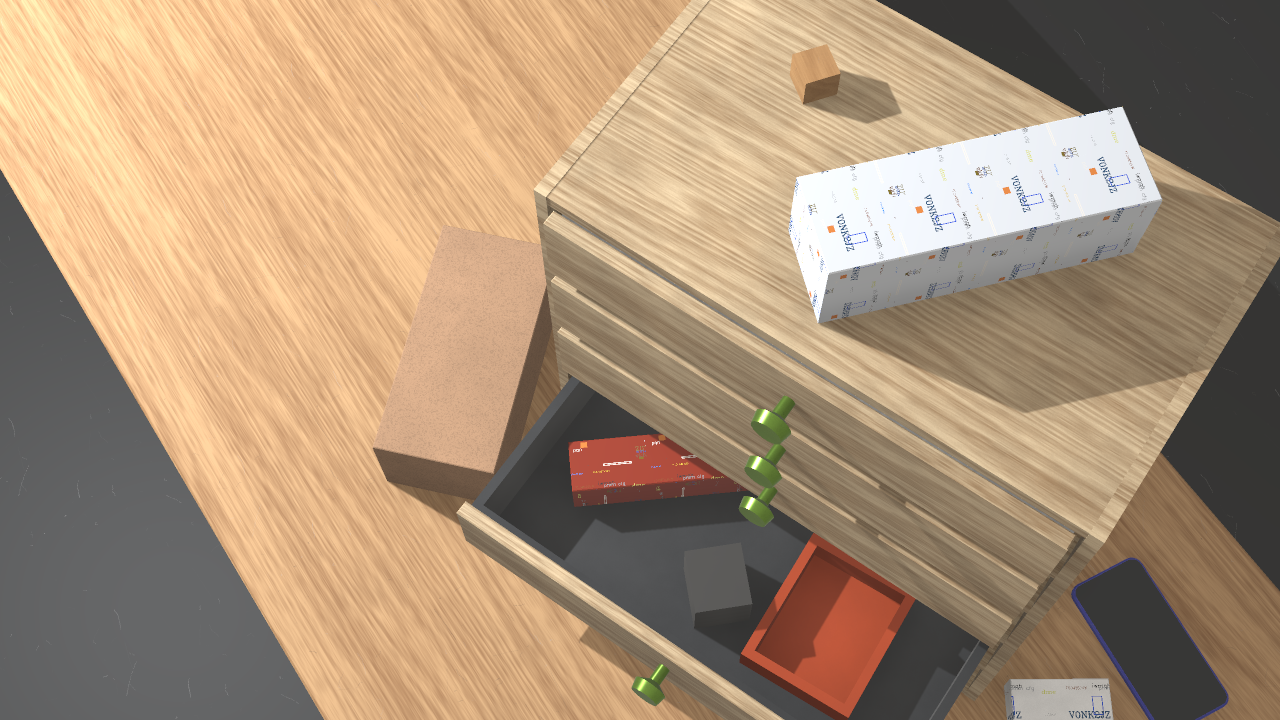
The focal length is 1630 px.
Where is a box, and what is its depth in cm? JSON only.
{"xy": [467, 365], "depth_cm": 142.7}
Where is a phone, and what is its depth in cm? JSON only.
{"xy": [1148, 644], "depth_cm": 140.0}
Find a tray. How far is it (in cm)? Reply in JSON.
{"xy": [827, 629], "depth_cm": 131.2}
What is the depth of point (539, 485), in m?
1.367
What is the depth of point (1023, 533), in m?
1.018
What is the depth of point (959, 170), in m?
1.013
